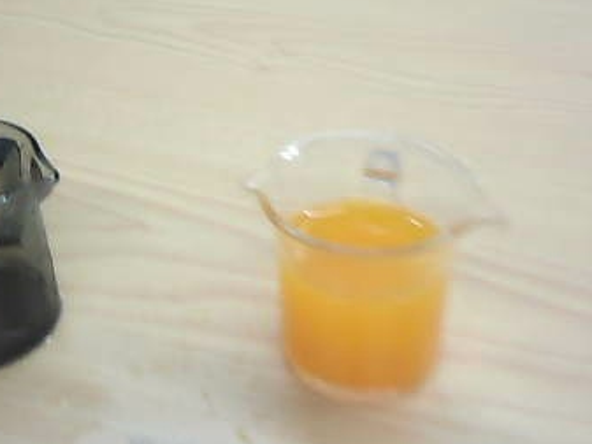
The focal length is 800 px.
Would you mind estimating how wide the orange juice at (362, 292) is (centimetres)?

About 5 cm.

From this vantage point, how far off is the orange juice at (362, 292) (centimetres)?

About 22 cm.

